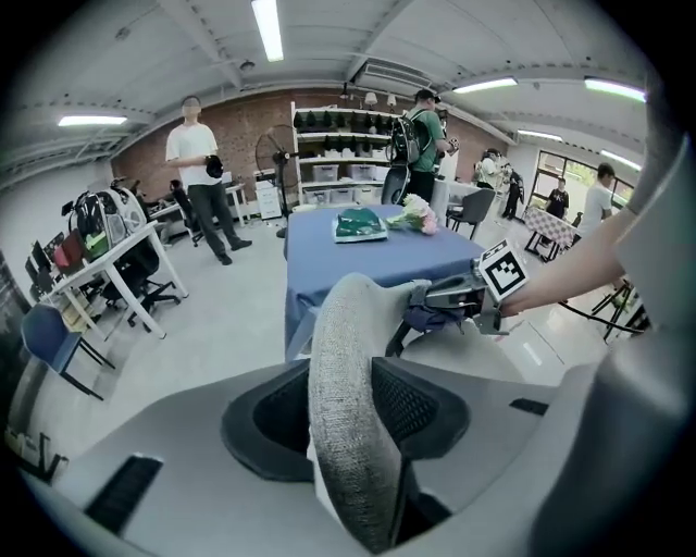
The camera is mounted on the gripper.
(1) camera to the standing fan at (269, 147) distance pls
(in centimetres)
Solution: 250.5
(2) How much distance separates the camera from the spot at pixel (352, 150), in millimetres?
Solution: 2482
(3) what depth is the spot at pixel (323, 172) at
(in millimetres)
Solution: 2602
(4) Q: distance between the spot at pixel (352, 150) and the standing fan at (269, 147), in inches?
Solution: 63.6
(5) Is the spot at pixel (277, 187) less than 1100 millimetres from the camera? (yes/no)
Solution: no
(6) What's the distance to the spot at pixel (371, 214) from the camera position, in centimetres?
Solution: 50.9
